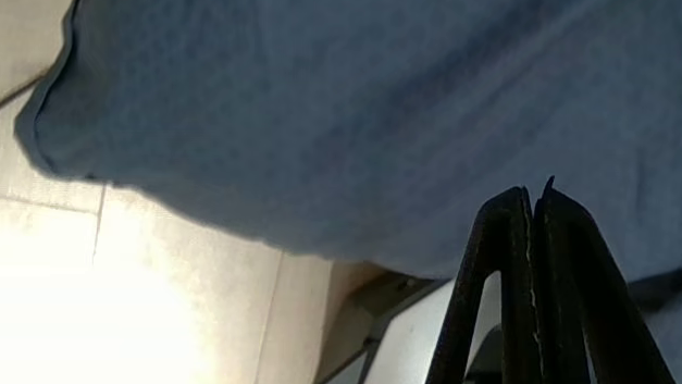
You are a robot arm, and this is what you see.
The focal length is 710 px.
Operator: Let me know the depth of the surface at x=156, y=255. [mm]
Robot: 999 mm
Operator: Give me the range from the camera to the surface at x=294, y=1. [mm]
Robot: 239 mm
Operator: How far does the camera sit from the surface at x=172, y=360 in mm?
Robot: 1008 mm
